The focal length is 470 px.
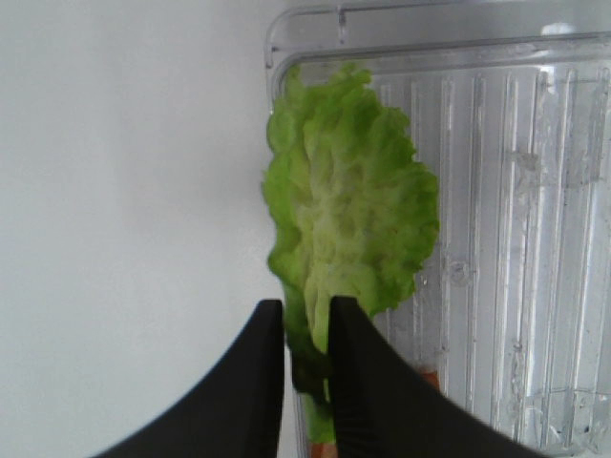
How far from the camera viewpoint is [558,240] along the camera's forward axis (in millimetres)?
188

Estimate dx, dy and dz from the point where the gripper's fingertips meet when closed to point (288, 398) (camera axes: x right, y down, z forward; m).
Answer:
(-0.006, 0.051, 0.086)

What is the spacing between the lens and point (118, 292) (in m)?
0.192

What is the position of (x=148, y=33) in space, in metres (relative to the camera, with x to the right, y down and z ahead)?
(-0.055, -0.061, 0.167)

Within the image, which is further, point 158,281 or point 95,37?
point 158,281

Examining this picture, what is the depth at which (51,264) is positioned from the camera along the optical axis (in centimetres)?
18.9

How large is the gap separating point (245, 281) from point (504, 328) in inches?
4.30

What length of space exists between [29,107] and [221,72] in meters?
0.071

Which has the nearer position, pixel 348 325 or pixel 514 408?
pixel 348 325

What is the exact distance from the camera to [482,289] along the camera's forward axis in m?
0.193

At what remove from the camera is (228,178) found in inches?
7.10

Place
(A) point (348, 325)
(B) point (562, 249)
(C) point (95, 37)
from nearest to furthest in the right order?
(A) point (348, 325) → (C) point (95, 37) → (B) point (562, 249)

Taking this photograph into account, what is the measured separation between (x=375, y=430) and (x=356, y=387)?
0.051ft

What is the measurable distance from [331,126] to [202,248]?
0.242 ft

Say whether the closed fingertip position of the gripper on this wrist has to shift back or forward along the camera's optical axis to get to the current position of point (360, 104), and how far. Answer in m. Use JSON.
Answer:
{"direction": "forward", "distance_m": 0.039}

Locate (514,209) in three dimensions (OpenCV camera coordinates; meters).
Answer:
(0.082, 0.000, 0.184)

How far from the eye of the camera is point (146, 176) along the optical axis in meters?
0.180

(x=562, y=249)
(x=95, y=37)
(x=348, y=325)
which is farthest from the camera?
(x=562, y=249)

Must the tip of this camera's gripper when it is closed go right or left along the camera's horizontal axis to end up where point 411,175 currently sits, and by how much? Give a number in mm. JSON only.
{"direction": "right", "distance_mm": 40}

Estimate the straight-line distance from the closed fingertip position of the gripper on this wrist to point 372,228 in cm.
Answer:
6.3

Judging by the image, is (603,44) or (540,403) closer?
(603,44)

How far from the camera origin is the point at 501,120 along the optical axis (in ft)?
0.576

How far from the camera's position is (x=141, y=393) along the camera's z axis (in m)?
0.204

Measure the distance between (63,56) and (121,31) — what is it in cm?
2.3

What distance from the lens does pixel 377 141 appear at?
16.7 cm

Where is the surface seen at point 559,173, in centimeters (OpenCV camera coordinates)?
(9.7, -1.3, 18.1)

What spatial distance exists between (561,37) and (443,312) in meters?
0.112
